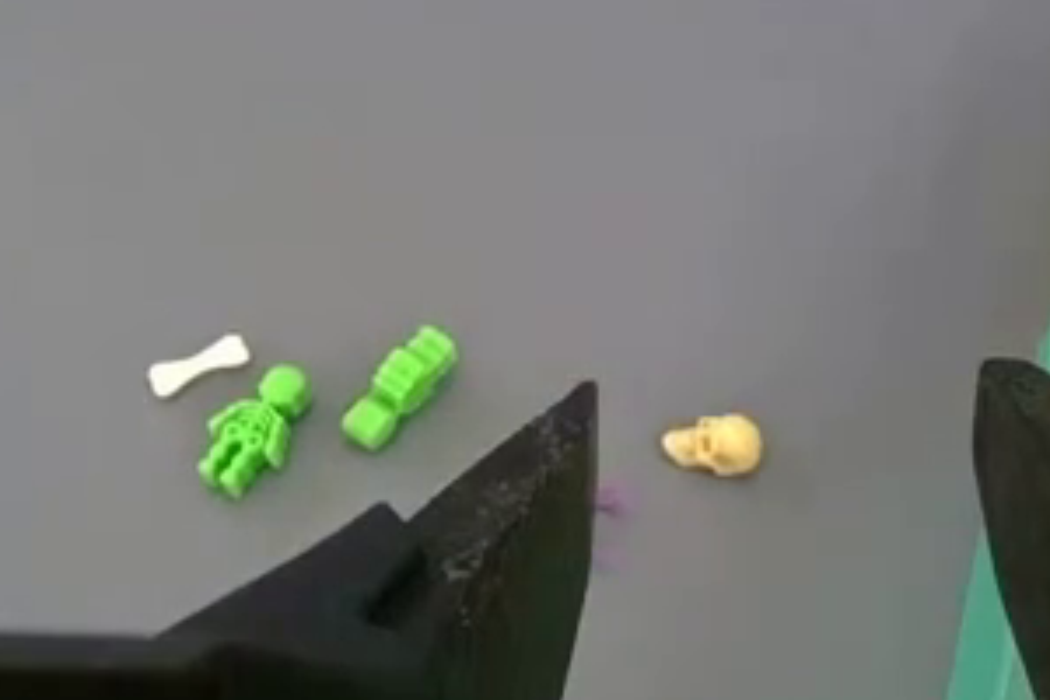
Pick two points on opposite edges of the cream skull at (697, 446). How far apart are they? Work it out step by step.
True size ≈ 2.5 cm
Endpoints: (663, 446), (761, 446)
Size in pixels = 761 − 663 = 98 px
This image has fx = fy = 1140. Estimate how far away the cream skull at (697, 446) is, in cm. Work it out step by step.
Distance = focal length × true size / size in pixels = 1140 × 2.5 / 98 = 29.1 cm
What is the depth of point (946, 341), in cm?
33.2
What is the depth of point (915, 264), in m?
0.350
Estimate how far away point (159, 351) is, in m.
0.304
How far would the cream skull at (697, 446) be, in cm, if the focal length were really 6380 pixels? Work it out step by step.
Distance = focal length × true size / size in pixels = 6380 × 2.5 / 98 = 162.8 cm
